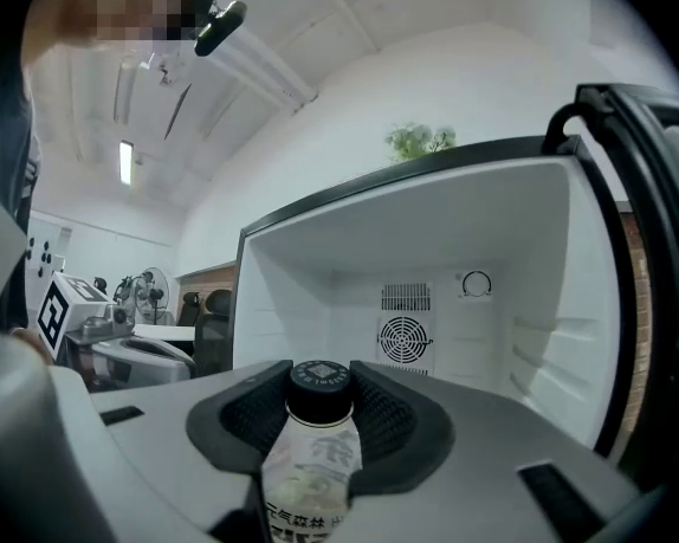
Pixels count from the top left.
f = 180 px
Is the round fan grille at column 402, row 337 located more distant from the camera compared to the black cap at column 318, row 380?
A. Yes
B. No
Answer: A.
The point at column 308, row 299 is it farther from camera than the point at column 453, row 331?
A. No
B. Yes
Answer: B.
The point at column 263, row 155 — depth?
A. 1407 millimetres
B. 4521 millimetres
C. 2522 millimetres
Answer: A.
farther from camera: the point at column 264, row 230 or the point at column 205, row 249?
A. the point at column 264, row 230
B. the point at column 205, row 249
Answer: B.
